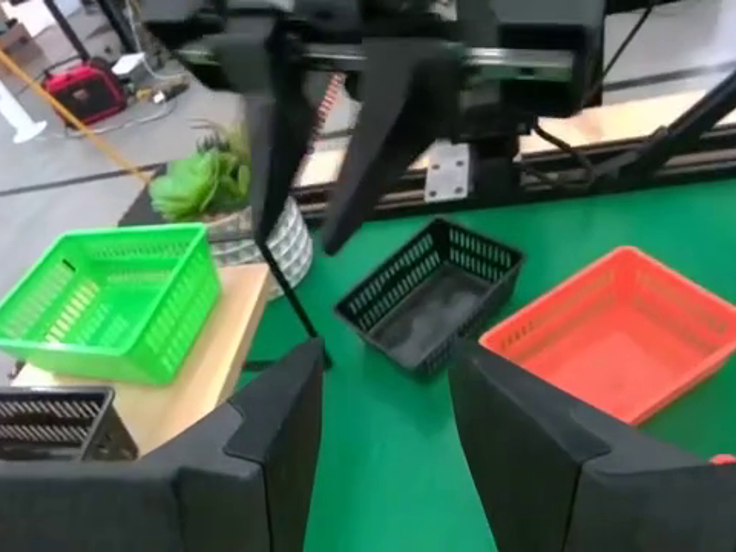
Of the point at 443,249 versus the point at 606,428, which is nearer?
the point at 606,428

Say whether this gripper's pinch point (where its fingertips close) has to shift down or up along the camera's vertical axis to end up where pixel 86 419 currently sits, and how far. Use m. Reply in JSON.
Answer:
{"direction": "down", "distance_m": 0.065}

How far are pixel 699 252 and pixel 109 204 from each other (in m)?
2.63

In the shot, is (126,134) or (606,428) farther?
(126,134)

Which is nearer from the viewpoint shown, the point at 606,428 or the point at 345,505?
the point at 606,428

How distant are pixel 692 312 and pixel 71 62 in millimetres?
4440

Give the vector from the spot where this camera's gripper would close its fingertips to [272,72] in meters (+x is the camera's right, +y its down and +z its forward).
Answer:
(-0.042, -0.100, 0.085)

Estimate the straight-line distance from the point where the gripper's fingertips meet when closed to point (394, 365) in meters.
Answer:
0.37

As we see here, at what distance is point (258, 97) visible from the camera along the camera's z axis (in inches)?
7.80

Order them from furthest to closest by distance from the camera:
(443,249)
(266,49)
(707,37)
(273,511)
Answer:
1. (707,37)
2. (443,249)
3. (266,49)
4. (273,511)

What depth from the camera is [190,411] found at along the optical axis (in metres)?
0.31

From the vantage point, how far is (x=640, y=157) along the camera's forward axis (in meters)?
0.52

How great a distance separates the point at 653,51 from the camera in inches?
91.81

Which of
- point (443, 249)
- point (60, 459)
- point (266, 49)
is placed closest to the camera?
point (266, 49)

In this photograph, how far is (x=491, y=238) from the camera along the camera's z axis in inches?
18.54

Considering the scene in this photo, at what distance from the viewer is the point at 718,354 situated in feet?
1.10

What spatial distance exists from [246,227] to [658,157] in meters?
0.42

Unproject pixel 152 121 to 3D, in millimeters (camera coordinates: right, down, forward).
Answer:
(-1440, -1027, 3233)

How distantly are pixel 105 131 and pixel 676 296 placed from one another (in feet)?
12.38

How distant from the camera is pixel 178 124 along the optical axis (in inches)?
120.79

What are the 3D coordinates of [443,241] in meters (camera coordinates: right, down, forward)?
(0.078, -0.036, 0.522)

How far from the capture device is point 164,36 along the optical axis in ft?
0.69

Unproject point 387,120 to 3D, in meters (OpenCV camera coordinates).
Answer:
(0.006, -0.055, 0.178)

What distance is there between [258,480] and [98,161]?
3326 millimetres

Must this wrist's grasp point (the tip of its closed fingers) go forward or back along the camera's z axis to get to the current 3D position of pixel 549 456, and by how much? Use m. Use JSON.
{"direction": "back", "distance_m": 0.045}

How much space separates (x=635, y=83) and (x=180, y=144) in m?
2.36

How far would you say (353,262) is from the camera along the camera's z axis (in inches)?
22.91
